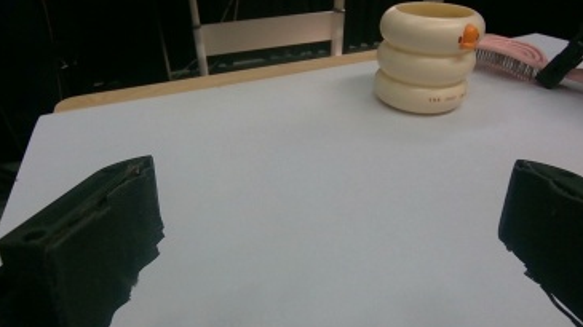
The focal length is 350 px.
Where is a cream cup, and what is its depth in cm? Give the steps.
Location: (425, 59)
Edge pixels: (378, 53), (475, 62)
Size in pixels = √((475 - 378)² + (62 - 53)²) = 97 px
Actual size ≈ 9.7 cm
Depth = focal length × actual size / size in pixels = 350 × 9.7 / 97 = 35.0 cm
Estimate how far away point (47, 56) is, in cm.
123.7
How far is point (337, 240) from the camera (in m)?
0.230
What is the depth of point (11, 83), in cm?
122.4
